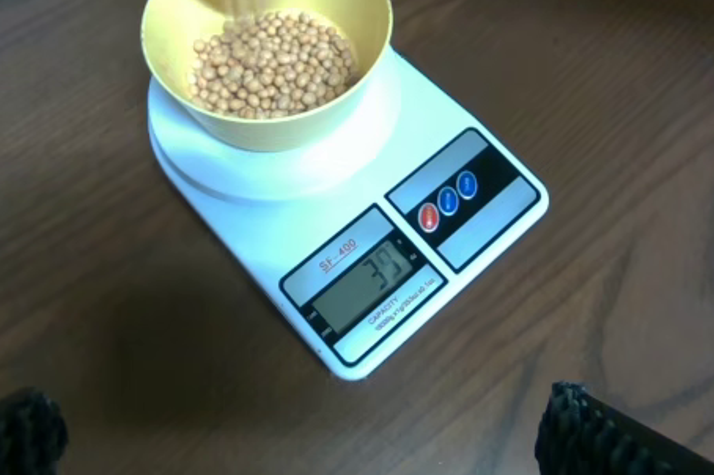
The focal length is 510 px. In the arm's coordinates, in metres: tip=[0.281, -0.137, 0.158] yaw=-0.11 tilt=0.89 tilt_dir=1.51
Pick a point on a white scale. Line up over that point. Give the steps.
White scale: pixel (365, 219)
Spot straight below the gripper: (320, 454)
Gap right in the picture: about 0.025 m
Gap up in the picture: about 0.112 m
Picture right, in the arm's axes = (cos(yaw), sin(yaw)) = (cos(-0.11), sin(-0.11)) = (0.994, -0.110)
Picture up, in the arm's axes = (-sin(yaw), cos(yaw)) = (0.110, 0.994)
Move = gap right * picture right + gap up * picture up = 0.025 * (0.994, -0.110) + 0.112 * (0.110, 0.994) = (0.037, 0.109) m
New position = tip + move = (0.281, -0.137) + (0.037, 0.109) = (0.318, -0.028) m
Distance to move = sqrt(0.037^2 + 0.109^2) = 0.115 m
Lined up before moving (within 0.02 m)? 0.115 >= 0.02, so no
